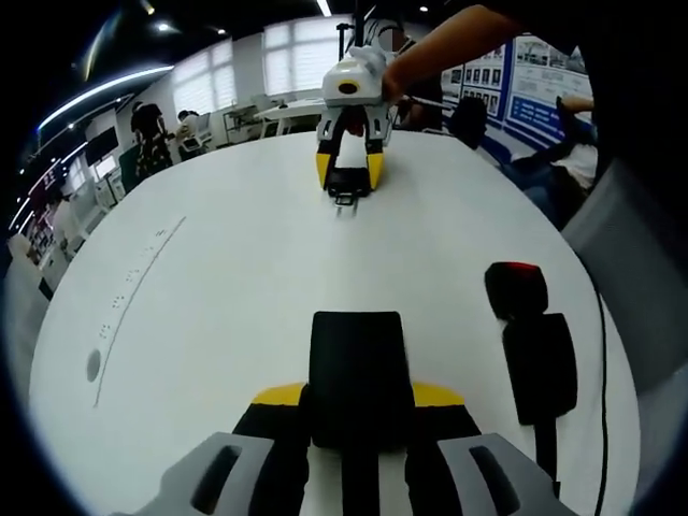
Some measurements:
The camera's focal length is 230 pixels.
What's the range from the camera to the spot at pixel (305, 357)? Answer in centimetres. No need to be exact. 14 cm
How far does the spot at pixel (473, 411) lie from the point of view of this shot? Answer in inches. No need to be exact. 4 in
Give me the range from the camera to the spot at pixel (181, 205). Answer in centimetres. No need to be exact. 31 cm
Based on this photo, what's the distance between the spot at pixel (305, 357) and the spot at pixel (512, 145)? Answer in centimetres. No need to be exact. 234 cm
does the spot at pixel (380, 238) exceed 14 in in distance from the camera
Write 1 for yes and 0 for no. 0
